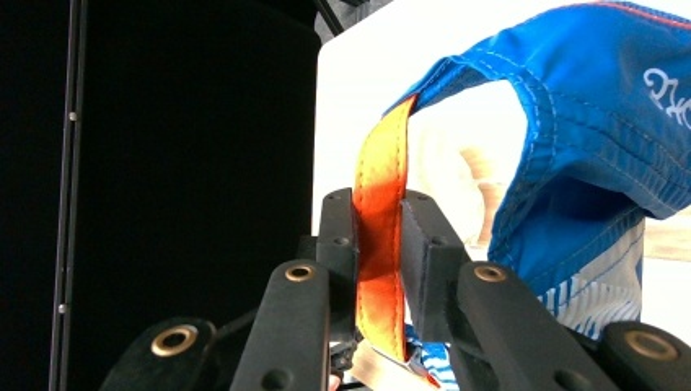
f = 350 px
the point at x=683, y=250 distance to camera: 26.5 cm
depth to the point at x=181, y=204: 113.9 cm
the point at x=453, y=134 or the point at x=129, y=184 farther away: the point at x=129, y=184
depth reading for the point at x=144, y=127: 106.3 cm
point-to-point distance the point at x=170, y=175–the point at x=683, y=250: 117.3 cm
